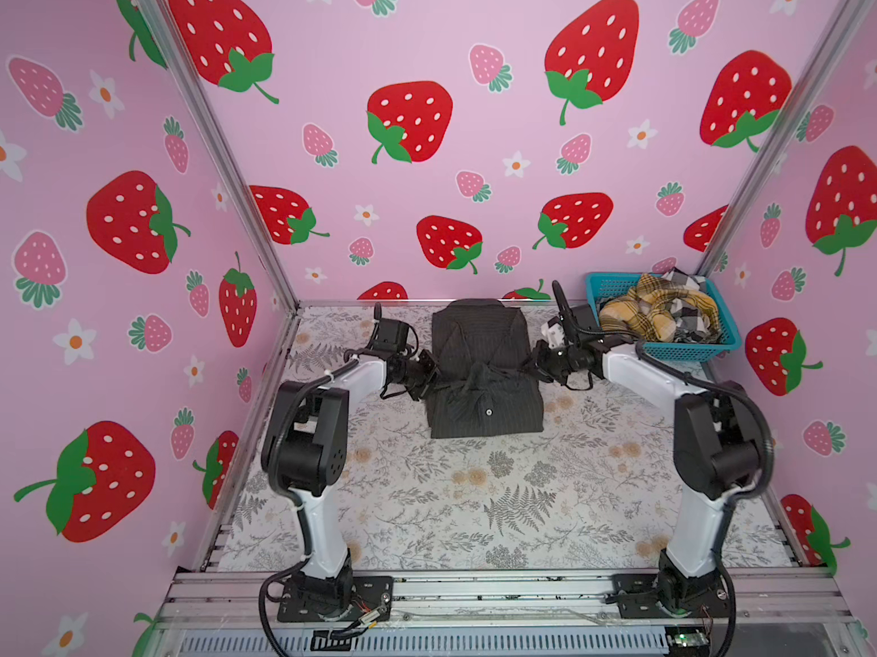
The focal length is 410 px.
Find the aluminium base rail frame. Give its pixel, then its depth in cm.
(200, 613), 73.9 cm
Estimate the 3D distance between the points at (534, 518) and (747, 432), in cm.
45.9
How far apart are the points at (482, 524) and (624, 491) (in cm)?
31.3
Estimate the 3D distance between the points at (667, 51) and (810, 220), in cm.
43.5
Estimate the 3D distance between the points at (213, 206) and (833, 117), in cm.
125.6
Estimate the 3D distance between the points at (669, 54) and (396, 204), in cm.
64.4
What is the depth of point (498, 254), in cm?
115.3
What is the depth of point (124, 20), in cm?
67.2
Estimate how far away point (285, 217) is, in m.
1.05
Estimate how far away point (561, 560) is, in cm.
79.8
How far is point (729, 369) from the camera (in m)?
1.09
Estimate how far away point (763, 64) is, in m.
0.81
